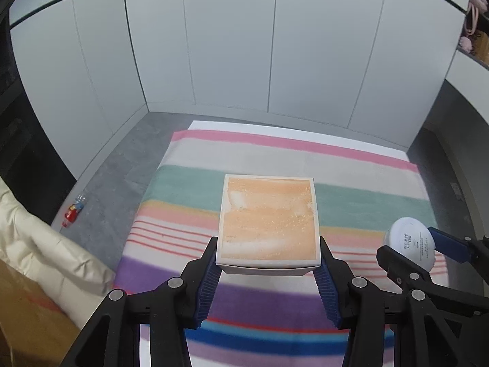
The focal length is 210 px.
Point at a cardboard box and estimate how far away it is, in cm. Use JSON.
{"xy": [269, 230], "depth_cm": 9.9}
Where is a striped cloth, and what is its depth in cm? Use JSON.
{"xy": [267, 325], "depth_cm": 22.6}
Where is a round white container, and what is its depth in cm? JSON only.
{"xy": [407, 236], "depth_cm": 14.2}
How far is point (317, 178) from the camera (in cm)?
37.7
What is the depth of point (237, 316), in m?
0.23
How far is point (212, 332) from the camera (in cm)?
21.4
